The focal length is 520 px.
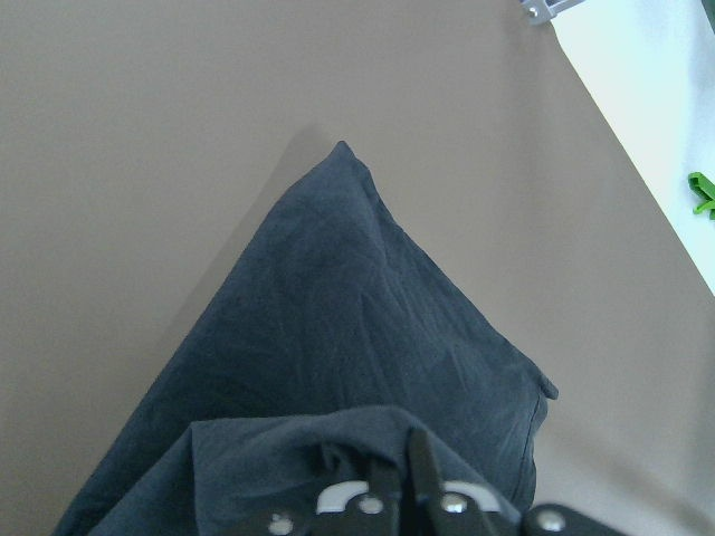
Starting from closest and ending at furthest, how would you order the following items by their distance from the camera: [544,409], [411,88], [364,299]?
1. [364,299]
2. [411,88]
3. [544,409]

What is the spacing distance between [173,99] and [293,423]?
0.737 ft

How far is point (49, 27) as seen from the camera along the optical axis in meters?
0.265

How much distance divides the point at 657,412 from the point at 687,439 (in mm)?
90

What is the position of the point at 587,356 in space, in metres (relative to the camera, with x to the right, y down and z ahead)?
(0.245, 0.092, 0.556)

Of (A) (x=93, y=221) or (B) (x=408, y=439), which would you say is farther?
(A) (x=93, y=221)

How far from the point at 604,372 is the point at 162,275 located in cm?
49.5

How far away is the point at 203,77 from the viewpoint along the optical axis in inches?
12.44

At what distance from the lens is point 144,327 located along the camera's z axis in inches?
10.79

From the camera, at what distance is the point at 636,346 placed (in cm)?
64.8

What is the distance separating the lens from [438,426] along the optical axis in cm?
39.2

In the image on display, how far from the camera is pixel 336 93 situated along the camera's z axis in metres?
0.382

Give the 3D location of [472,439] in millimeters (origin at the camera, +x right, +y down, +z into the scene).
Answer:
(91, 135, 413)

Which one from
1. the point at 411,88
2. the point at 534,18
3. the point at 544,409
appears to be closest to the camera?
the point at 411,88

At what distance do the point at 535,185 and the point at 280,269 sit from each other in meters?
0.326

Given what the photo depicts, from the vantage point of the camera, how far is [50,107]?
0.261 m

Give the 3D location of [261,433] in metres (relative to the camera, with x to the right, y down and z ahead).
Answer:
(-0.029, 0.050, 0.157)

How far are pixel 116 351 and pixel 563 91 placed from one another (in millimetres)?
543

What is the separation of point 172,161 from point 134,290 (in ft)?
0.255

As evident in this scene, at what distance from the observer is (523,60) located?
0.542 metres

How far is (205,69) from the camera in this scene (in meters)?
0.317

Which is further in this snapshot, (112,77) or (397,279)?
(397,279)

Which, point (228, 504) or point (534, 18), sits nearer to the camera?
point (228, 504)
